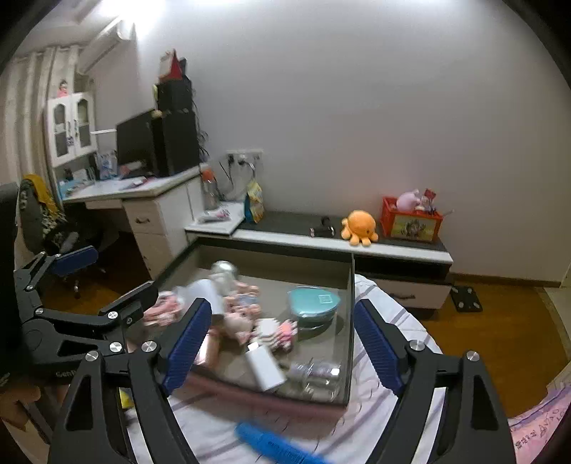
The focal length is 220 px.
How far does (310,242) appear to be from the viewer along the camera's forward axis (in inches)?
41.20

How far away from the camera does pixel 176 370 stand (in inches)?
2.71

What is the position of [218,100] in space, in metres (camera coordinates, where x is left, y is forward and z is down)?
(0.384, 1.104, -0.891)

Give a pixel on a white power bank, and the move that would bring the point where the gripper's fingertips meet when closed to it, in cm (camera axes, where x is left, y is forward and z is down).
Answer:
(266, 367), offset (1.6, 6.2, 8.3)

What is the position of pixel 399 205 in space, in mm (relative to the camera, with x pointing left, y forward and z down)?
(-626, 1035, -211)

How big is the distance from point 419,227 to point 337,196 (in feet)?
1.687

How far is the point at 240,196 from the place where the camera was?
1395 mm

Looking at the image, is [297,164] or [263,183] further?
[263,183]

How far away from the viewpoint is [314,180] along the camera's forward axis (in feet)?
4.074

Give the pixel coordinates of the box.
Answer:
[348, 321]

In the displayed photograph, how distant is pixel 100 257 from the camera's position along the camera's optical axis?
1668mm

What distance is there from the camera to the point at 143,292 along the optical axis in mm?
129

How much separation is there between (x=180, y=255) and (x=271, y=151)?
3.424ft

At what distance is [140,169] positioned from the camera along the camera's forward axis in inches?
53.18

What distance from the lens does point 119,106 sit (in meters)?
1.240

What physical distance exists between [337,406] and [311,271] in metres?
0.227

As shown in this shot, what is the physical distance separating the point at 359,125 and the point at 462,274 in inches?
51.43

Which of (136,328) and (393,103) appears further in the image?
(393,103)

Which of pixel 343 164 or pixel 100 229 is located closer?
pixel 343 164
